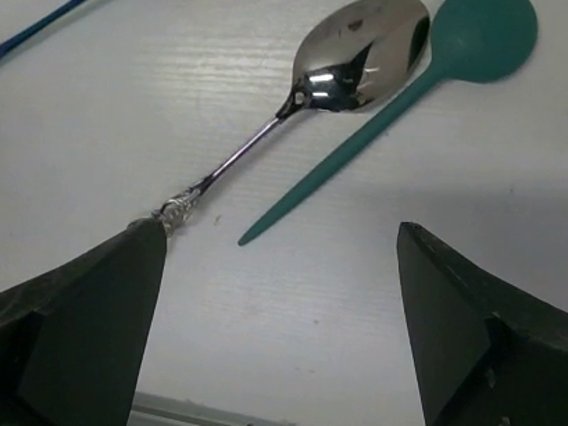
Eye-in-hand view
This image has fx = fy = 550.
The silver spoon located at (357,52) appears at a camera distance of twenty-four centimetres.
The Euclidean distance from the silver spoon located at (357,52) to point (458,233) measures nine centimetres.
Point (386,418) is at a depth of twenty-eight centimetres.
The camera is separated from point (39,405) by eight centimetres.
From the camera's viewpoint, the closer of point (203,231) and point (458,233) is point (458,233).
